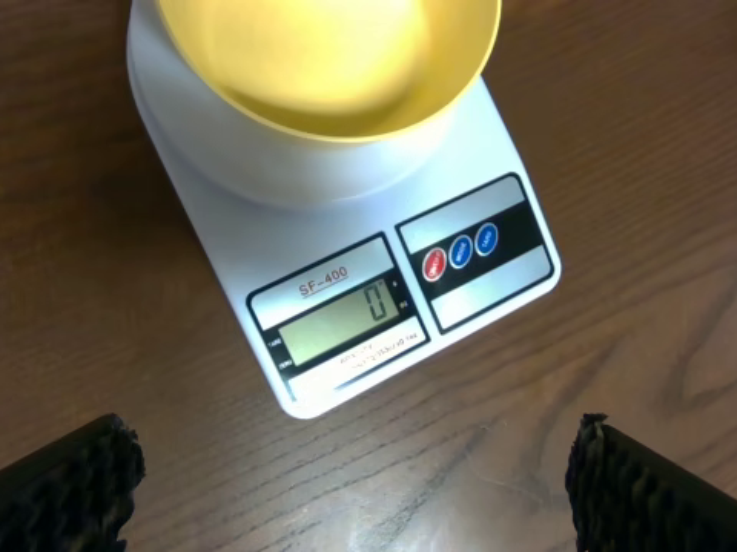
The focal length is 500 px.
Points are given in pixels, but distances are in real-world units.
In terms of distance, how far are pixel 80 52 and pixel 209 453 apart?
0.192m

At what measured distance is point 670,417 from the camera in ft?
0.895

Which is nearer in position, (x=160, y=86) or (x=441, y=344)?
(x=160, y=86)

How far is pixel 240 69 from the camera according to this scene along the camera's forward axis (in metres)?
0.196

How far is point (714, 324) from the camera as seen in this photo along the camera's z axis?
28.4cm

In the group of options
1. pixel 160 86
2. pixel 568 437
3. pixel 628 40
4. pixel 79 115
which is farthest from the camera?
pixel 628 40

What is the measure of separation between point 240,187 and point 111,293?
0.079 metres

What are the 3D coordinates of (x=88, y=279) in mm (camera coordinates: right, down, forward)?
(-124, 2, 218)

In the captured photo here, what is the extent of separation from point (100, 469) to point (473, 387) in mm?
192

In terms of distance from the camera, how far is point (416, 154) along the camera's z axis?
0.717ft

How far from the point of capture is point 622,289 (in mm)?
273

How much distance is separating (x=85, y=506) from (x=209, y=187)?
14.7 centimetres

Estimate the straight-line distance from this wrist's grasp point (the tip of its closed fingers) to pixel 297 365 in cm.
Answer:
12.4

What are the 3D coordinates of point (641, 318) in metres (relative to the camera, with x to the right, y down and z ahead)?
(0.149, 0.023, 0.274)

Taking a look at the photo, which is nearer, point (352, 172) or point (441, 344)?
point (352, 172)

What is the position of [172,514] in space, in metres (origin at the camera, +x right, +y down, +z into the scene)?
(-0.086, 0.105, 0.217)

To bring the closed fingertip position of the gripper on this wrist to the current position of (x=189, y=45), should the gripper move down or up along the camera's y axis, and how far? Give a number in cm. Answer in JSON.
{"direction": "up", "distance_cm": 11.0}

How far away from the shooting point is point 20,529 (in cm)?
7.0

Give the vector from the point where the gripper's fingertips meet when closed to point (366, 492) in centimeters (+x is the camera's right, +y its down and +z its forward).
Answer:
(0.1, 6.9, 14.0)

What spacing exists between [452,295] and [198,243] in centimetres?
12.0

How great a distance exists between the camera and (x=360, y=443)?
0.237 metres

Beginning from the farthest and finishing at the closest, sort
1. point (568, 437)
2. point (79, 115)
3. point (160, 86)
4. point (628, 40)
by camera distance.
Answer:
point (628, 40), point (568, 437), point (79, 115), point (160, 86)

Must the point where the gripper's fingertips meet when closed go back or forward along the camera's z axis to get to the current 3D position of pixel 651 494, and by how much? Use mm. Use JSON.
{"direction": "back", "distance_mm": 19}

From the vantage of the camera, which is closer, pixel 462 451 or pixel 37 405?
pixel 37 405

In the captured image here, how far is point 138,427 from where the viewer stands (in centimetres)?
21.7

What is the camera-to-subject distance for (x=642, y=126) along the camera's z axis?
28.5cm

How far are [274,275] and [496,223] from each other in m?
0.108
